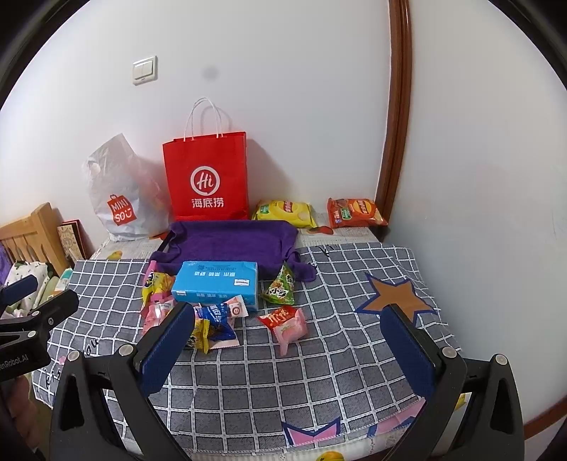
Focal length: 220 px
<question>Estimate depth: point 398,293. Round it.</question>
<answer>43 cm.</answer>
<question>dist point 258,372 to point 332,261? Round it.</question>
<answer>32 cm.</answer>
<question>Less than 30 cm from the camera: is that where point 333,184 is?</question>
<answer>No.</answer>
